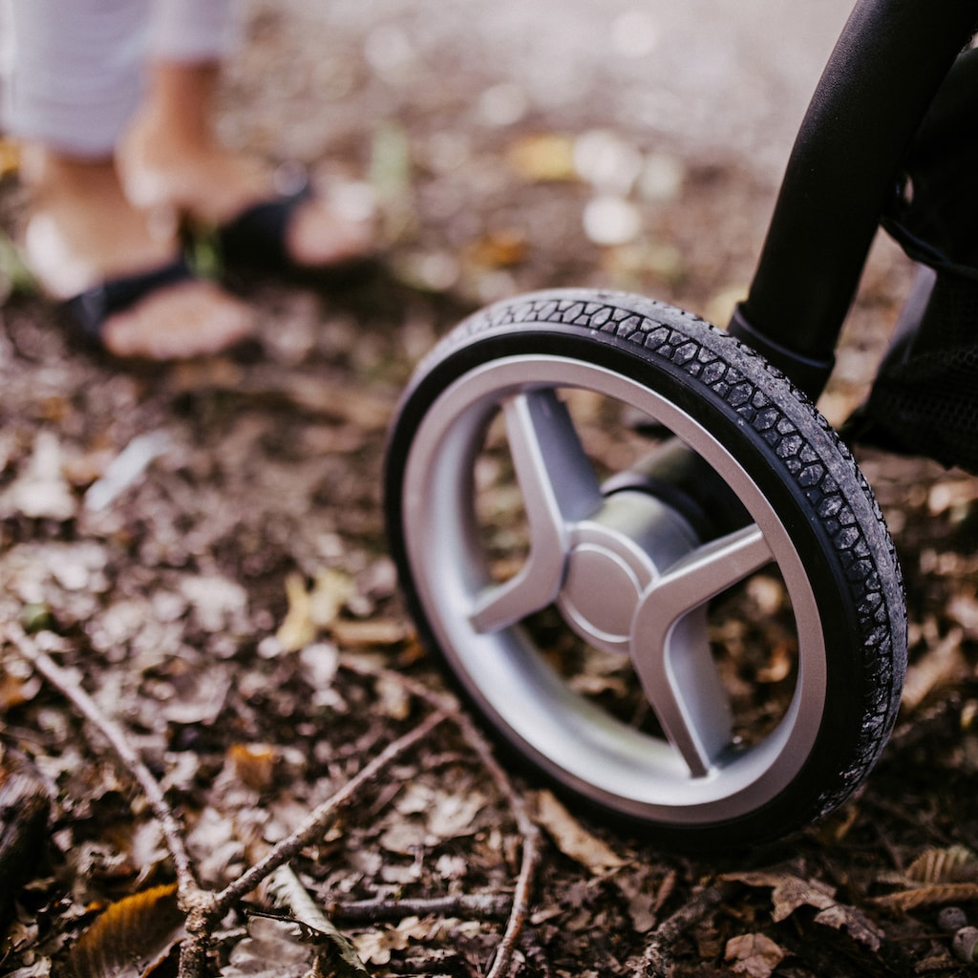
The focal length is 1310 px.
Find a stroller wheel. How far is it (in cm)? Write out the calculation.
Position in the image: (648, 567)
Endpoints: (456, 329), (839, 802)
Size in pixels = √((839 − 456)² + (802 − 329)²) = 609 px
Actual size ≈ 24.7 cm
Distance = focal length × actual size / size in pixels = 1310 × 24.7 / 609 = 53.1 cm
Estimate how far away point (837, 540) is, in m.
0.457
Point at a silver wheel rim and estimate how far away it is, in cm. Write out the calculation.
Position in the image: (602, 598)
Endpoints: (449, 386), (754, 809)
Size in pixels = √((754 − 449)² + (809 − 386)²) = 521 px
Actual size ≈ 21.5 cm
Distance = focal length × actual size / size in pixels = 1310 × 21.5 / 521 = 54.1 cm
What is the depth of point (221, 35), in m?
0.836
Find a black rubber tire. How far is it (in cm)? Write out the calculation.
Position in the image: (769, 461)
Endpoints: (534, 293), (879, 755)
Size in pixels = √((879 − 534)² + (755 − 293)²) = 577 px
Actual size ≈ 20.8 cm
Distance = focal length × actual size / size in pixels = 1310 × 20.8 / 577 = 47.2 cm
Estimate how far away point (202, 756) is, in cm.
59.1
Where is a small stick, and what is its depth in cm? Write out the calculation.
Position in the image: (117, 748)
Endpoints: (10, 625), (198, 891)
Size in pixels = √((198 − 10)² + (891 − 625)²) = 326 px
Actual size ≈ 14.3 cm
Distance = focal length × actual size / size in pixels = 1310 × 14.3 / 326 = 57.5 cm
